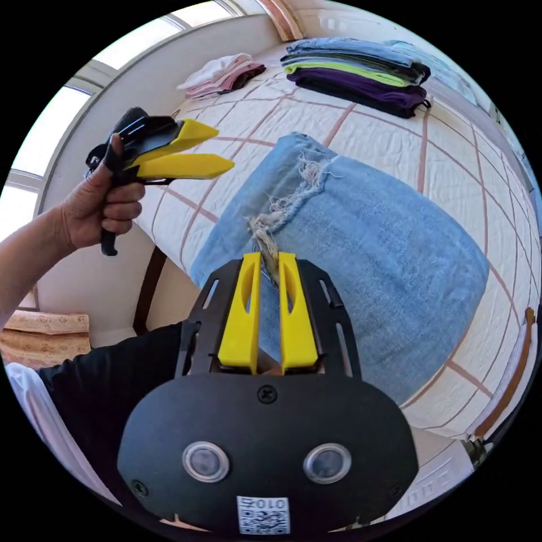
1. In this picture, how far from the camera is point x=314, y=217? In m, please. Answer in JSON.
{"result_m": 0.178}
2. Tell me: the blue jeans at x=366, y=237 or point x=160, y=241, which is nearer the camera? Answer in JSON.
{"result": "blue jeans at x=366, y=237"}
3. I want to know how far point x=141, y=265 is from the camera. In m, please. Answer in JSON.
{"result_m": 1.006}
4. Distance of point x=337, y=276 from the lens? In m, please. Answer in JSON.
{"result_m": 0.159}
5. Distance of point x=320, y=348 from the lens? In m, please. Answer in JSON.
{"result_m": 0.065}
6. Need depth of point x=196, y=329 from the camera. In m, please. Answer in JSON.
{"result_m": 0.071}
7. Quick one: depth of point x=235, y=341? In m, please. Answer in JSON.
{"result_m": 0.066}
